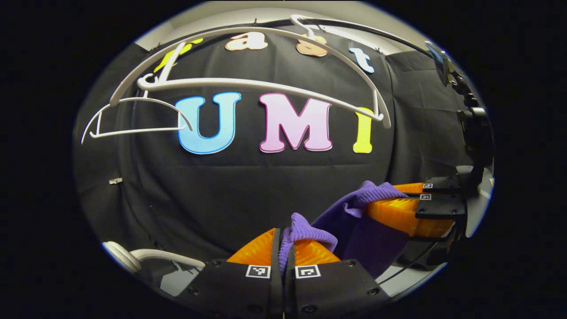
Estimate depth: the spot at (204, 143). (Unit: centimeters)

49.0 centimeters

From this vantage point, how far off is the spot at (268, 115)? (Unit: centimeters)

51.5 centimeters

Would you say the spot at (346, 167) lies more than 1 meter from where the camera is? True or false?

False

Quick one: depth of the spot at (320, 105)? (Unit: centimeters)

53.7 centimeters

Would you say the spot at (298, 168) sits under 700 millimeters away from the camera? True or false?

True

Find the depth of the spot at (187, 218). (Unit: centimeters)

51.8 centimeters

